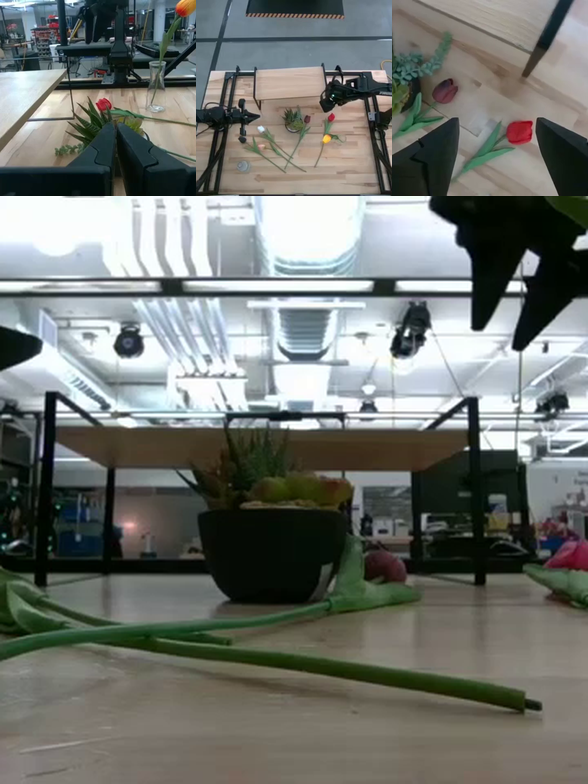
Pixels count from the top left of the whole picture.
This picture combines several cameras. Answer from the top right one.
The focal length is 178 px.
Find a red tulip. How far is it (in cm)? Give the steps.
Location: (519, 131)
Endpoints: (506, 132), (532, 132)
Apparent size = 532 − 506 = 26 px
Physical size ≈ 4.5 cm
Depth = focal length × physical size ÷ apparent size = 178 × 4.5 ÷ 26 = 30.8 cm
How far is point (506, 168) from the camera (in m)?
0.316
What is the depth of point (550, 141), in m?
0.089
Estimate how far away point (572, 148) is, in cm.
7.1
